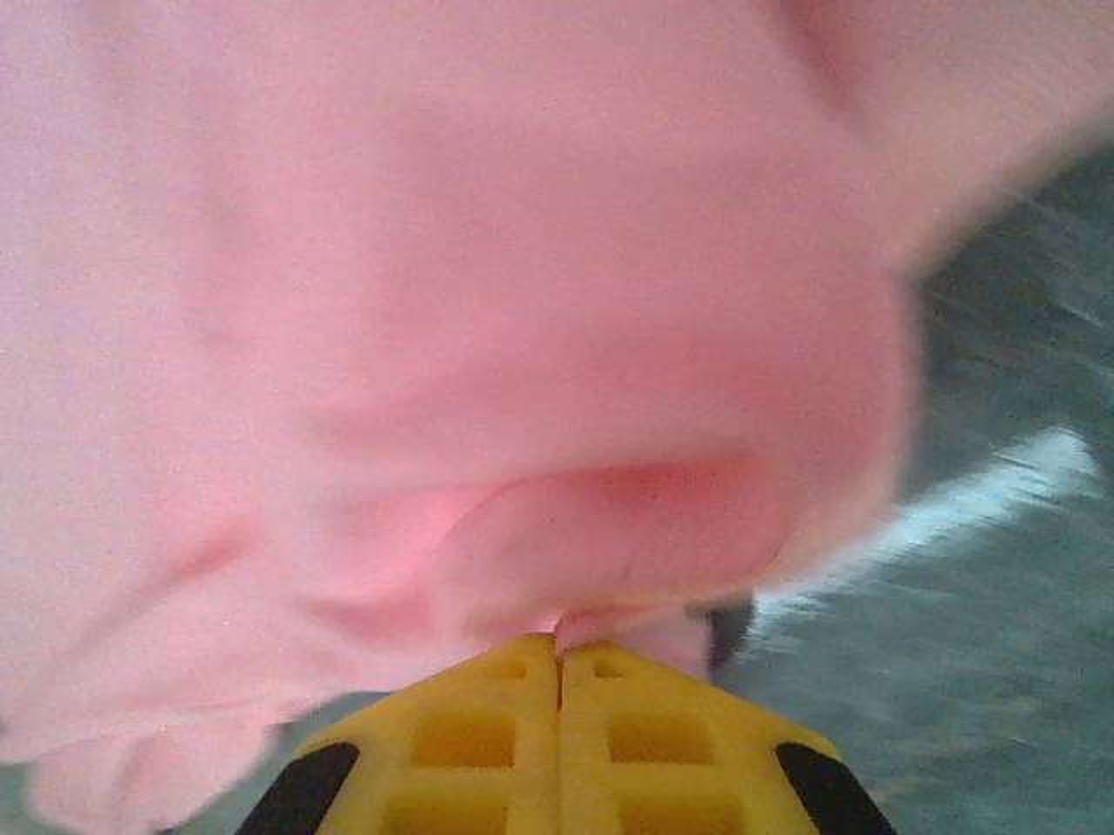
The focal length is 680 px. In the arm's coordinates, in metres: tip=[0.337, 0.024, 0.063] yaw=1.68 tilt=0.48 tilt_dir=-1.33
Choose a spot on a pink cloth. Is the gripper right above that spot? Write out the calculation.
Pink cloth: pixel (592, 522)
Going straight down, the gripper lands at: (625, 575)
Error right in the image ≈ -0.010 m
Error up in the image ≈ 0.000 m
Image right, in the arm's axes = (cos(yaw), sin(yaw)) = (cos(1.68), sin(1.68)) = (-0.109, 0.994)
Image up, in the arm's axes = (-sin(yaw), cos(yaw)) = (-0.994, -0.109)
Move = error right × image right + error up × image up = -0.010 × (-0.109, 0.994) + 0.000 × (-0.994, -0.109) = (0.001, -0.010) m
Target = tip + move = (0.337, 0.024) + (0.001, -0.010) = (0.338, 0.014) m
Length of the move = √(0.001² + (-0.010)²) = 0.010 m
Lined up (within 0.02 m)? 0.010 < 0.02, so yes
